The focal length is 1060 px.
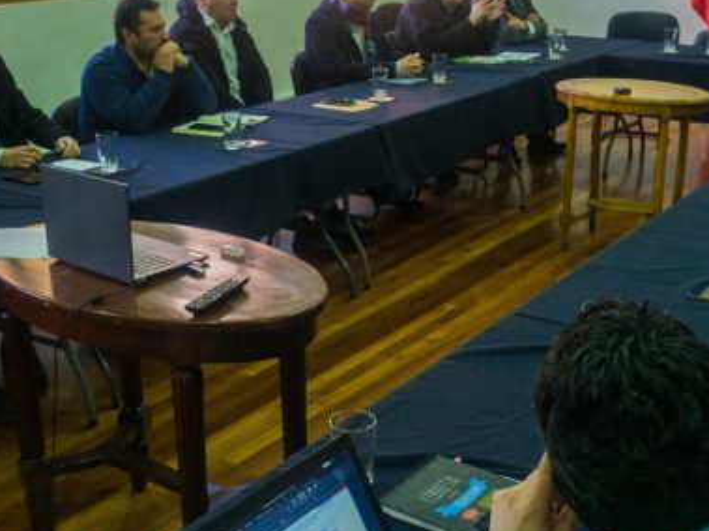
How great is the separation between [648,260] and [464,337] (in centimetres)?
140

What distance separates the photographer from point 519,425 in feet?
5.76

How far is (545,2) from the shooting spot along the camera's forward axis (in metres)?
8.61

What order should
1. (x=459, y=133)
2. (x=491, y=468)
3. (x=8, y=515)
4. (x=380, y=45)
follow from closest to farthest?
(x=491, y=468), (x=8, y=515), (x=459, y=133), (x=380, y=45)

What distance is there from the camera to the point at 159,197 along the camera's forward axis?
3.22m

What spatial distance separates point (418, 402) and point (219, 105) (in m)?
3.02

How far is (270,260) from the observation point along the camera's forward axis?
2.49 meters

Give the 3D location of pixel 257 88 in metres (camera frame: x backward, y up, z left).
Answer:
(-4.93, 0.82, 0.45)

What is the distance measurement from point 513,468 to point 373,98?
10.5 ft

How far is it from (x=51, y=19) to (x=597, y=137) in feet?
9.52

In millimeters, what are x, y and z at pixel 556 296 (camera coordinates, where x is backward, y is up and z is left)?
(-2324, -68, -446)

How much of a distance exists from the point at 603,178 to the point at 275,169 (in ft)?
9.06

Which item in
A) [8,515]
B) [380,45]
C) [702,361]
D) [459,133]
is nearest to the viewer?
[702,361]

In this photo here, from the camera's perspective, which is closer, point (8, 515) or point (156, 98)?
point (8, 515)

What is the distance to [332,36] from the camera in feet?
16.7

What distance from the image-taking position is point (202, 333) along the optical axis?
6.99 feet

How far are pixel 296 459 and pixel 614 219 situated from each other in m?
4.28

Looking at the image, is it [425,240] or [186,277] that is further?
[425,240]

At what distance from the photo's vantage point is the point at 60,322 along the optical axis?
224 cm

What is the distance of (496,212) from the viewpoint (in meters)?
5.43

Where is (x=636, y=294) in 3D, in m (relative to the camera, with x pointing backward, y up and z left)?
(-2.35, -0.06, -0.63)

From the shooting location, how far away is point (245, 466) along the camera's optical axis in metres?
3.03

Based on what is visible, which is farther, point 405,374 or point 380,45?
point 380,45
